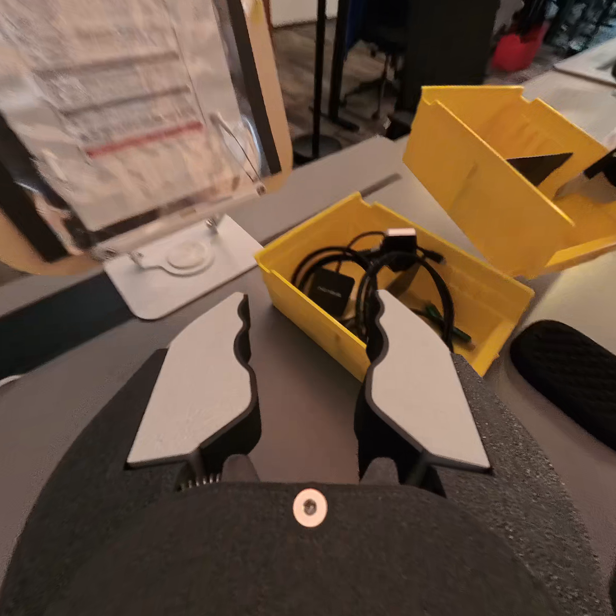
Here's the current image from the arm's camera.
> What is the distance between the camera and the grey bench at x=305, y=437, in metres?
0.325
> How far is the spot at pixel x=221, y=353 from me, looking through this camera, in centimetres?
8.9
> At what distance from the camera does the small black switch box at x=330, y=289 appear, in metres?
0.411
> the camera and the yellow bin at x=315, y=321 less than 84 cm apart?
Yes
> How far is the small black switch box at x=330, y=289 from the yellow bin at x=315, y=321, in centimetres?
8.5
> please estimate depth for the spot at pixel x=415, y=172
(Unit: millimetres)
447
